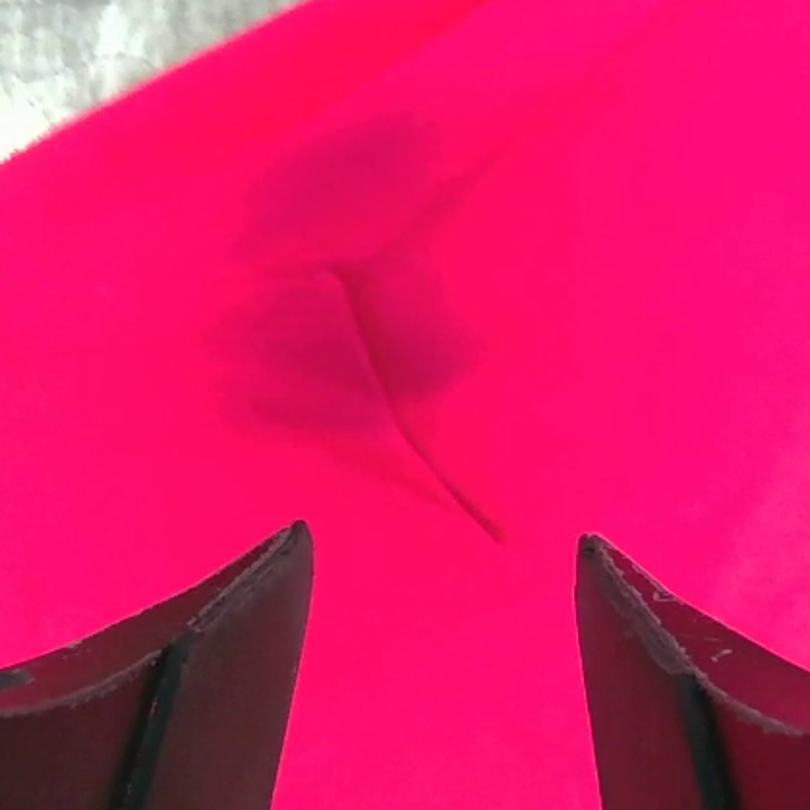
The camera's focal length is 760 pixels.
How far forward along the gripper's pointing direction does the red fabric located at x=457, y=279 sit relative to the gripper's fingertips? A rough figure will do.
0.10 m.
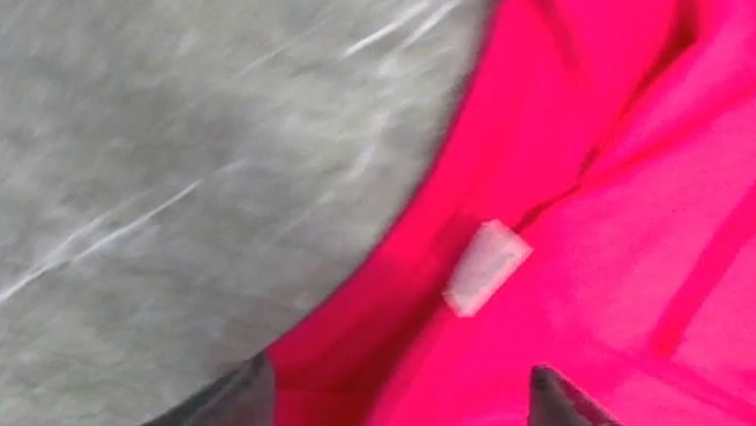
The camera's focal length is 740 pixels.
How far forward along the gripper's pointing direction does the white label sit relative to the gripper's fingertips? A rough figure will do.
0.06 m.
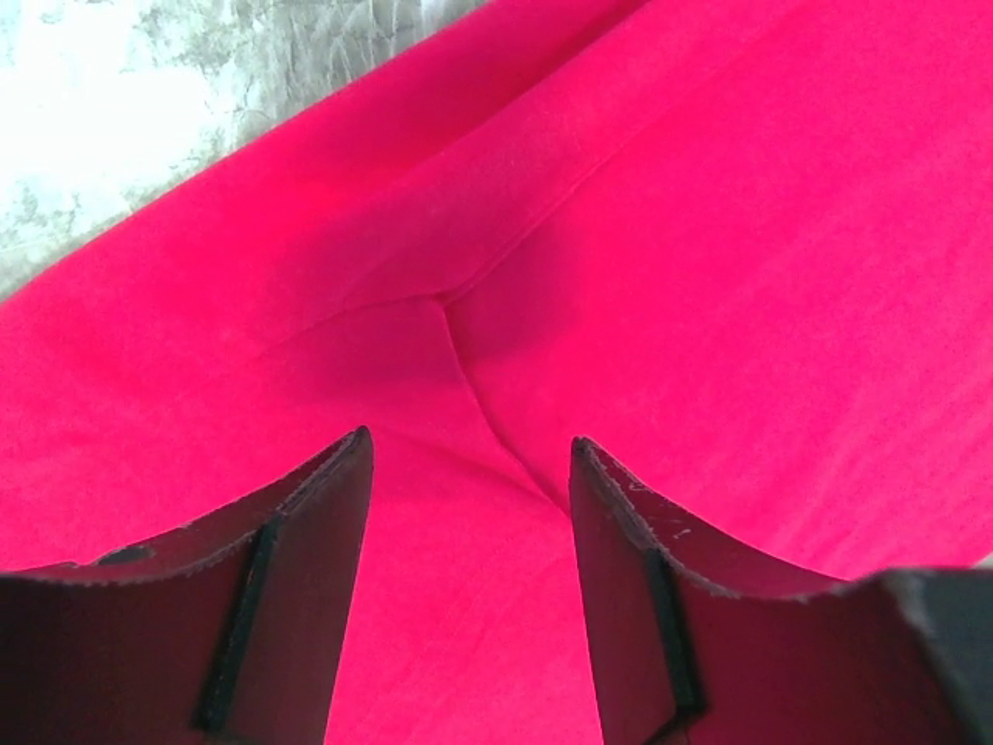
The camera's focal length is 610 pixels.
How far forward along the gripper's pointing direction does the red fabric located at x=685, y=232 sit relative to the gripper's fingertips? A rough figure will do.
0.09 m.
